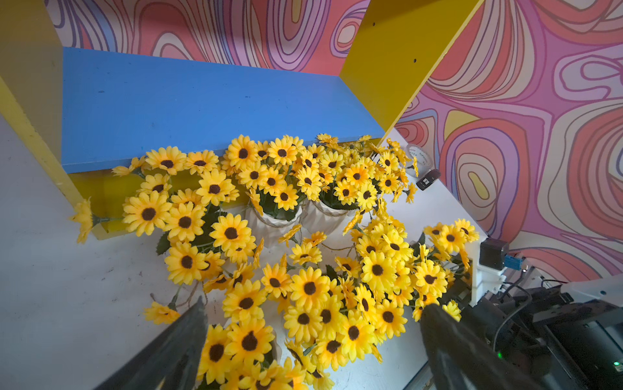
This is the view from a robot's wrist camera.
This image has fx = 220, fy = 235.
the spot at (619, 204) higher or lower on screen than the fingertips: higher
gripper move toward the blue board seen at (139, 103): left by 22 centimetres, up by 6 centimetres, forward by 23 centimetres
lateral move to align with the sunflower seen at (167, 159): left by 15 centimetres
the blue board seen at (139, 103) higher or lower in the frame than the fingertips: higher
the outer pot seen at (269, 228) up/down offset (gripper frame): down by 11 centimetres
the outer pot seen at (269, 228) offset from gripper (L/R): left by 7 centimetres
